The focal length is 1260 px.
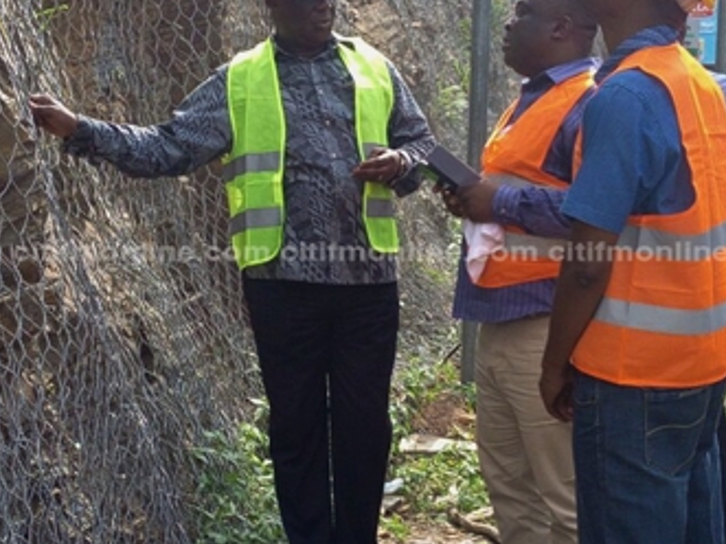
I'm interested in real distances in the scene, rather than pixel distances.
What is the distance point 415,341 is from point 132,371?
2918 mm

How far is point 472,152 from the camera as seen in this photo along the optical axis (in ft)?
19.0

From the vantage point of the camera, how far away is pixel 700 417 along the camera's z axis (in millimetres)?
2727

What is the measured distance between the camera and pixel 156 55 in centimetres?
501

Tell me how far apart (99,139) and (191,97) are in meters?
0.43

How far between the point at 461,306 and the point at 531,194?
50 cm

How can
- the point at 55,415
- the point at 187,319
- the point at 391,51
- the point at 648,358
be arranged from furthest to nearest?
the point at 391,51 > the point at 187,319 > the point at 55,415 > the point at 648,358

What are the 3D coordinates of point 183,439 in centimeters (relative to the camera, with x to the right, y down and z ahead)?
(-55, 52, 387)

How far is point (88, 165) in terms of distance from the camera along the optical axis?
149 inches

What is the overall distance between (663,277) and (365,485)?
1.44 meters

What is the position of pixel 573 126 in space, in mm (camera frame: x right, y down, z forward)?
(574, -398, 3443)

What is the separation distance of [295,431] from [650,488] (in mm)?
1329

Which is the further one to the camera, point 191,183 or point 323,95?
point 191,183

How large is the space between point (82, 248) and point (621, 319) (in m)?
1.61

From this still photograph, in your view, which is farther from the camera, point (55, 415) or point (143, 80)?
point (143, 80)

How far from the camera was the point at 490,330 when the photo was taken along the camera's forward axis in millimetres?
3680

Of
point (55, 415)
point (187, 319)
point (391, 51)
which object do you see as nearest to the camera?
point (55, 415)

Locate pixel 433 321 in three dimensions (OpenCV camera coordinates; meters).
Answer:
(0.38, 0.26, 6.75)

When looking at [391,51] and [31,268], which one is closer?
[31,268]

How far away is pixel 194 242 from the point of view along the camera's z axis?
477cm

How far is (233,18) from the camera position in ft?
16.9

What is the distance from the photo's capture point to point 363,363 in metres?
3.72

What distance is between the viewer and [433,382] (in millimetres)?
5991
